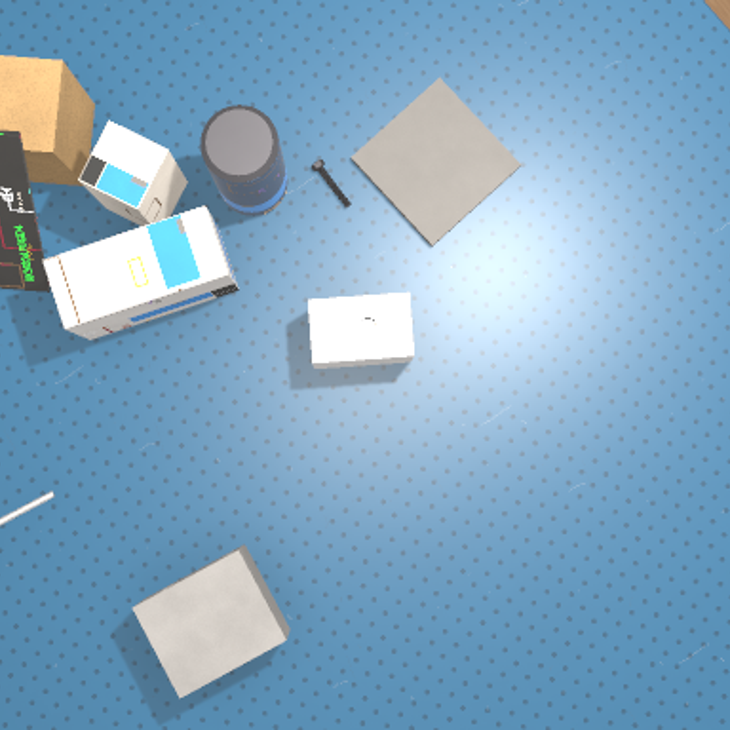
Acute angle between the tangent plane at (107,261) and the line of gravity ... 90 degrees
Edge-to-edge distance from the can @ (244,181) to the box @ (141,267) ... 17 mm
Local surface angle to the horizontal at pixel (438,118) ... 0 degrees
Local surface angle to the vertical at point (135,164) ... 90 degrees
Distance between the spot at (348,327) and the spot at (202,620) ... 233 mm
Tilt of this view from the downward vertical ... 4 degrees
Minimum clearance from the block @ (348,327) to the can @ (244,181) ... 81 mm
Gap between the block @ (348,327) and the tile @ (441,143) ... 47 mm
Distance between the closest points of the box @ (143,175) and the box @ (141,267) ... 8 mm
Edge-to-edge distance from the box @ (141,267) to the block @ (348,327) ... 57 mm
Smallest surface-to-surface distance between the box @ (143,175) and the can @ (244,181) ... 24 mm
